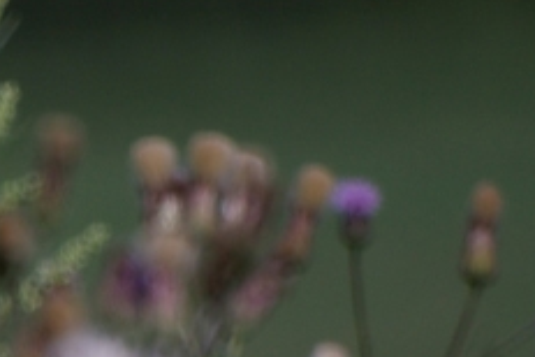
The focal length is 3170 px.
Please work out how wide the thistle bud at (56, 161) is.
0.013 m
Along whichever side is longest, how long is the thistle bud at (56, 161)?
0.035 m
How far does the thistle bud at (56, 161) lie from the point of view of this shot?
1.036 m
